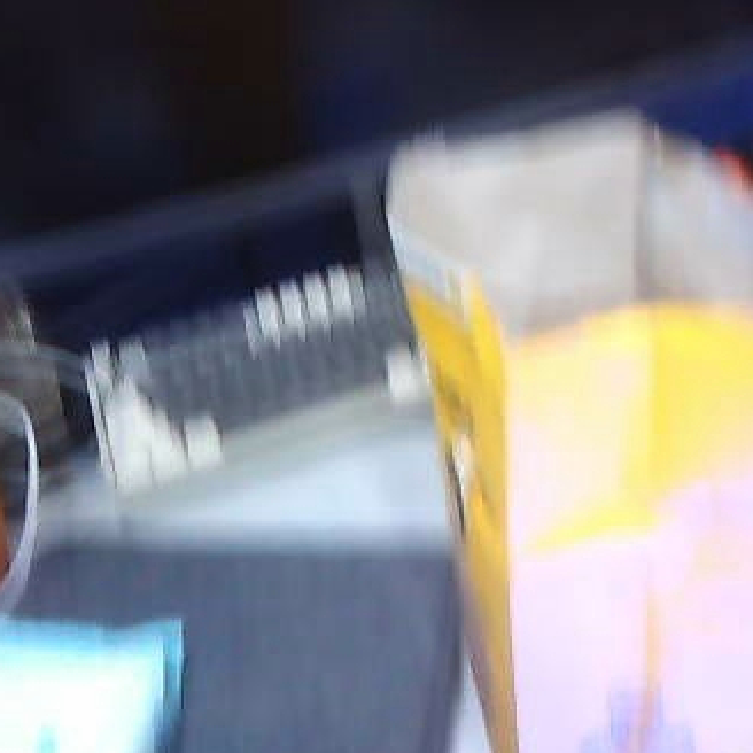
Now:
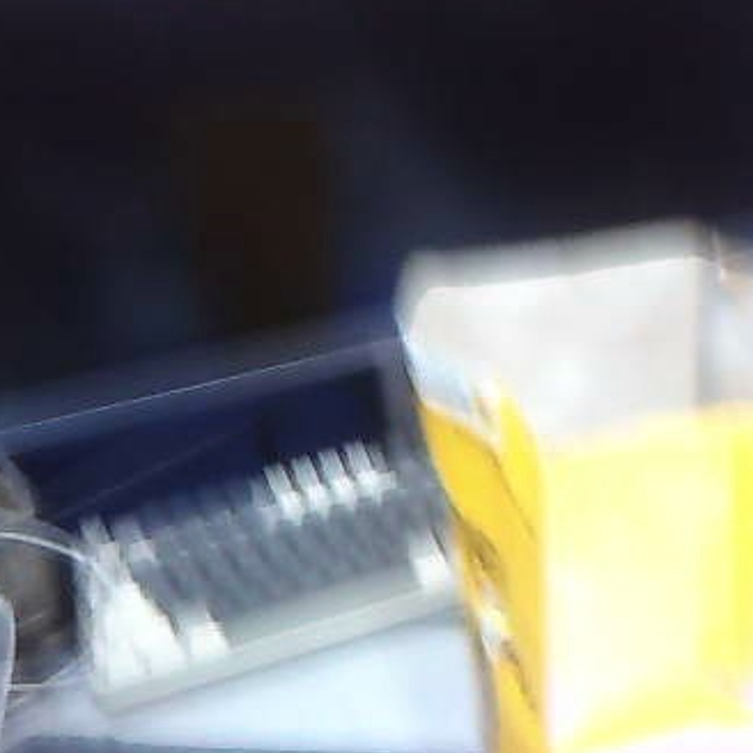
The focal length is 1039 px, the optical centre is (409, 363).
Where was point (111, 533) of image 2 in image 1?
[117, 353]
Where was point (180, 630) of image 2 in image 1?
[183, 437]
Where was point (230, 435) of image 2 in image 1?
[213, 257]
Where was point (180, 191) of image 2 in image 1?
[161, 41]
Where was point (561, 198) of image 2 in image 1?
[523, 35]
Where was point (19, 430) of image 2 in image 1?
[26, 269]
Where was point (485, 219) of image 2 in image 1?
[451, 58]
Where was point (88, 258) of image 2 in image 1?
[78, 107]
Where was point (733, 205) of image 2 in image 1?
[685, 36]
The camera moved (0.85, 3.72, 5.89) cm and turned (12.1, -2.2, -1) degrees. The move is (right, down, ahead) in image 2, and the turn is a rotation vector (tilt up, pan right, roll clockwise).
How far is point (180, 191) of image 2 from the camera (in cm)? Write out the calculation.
Match in image 1: (161, 41)
Lens distortion: small
Without the rotation = (161, 41) rotated by (-12.1, 2.2, 1) degrees = (216, 268)
Disparity in y = 268 - 191 = 77 px
Pixels from centre = 268 - 363 = -95 px
Depth = (focal length * move down - pixels from centre * move ahead) / disparity = (1039 * 3.72 - (-95) * 5.89) / 77 = (3865.08 - (-559.55)) / 77 = 4424.63 / 77 = 57.5 cm
